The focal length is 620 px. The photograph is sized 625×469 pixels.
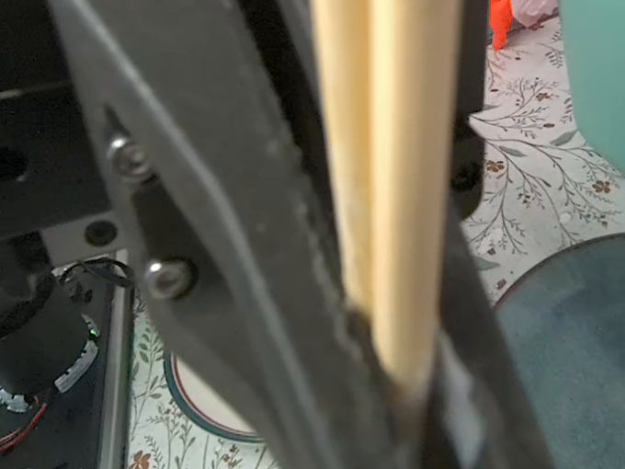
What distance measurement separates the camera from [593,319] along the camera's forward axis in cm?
36.4

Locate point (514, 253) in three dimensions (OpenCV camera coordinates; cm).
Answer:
(14.8, 1.1, 44.1)

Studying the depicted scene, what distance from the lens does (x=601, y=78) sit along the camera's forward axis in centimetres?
40.9

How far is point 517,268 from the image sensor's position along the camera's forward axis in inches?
16.90

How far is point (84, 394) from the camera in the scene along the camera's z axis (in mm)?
466

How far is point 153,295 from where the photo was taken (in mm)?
91

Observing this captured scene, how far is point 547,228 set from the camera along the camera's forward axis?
445mm

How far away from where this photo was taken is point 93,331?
0.51 metres

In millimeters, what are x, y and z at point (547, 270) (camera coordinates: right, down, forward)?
(149, 20, 383)

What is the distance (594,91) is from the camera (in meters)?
0.43

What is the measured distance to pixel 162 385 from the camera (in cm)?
46.0

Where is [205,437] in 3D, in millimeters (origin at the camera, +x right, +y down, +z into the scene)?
(-63, 113, 420)
